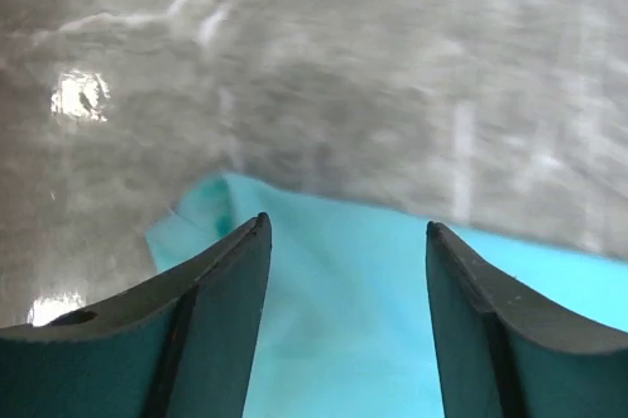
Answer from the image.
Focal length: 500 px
Fingertips to the cloth at <345, 397>, what's the distance? [inches] Leave out the unit.
=> 6.2
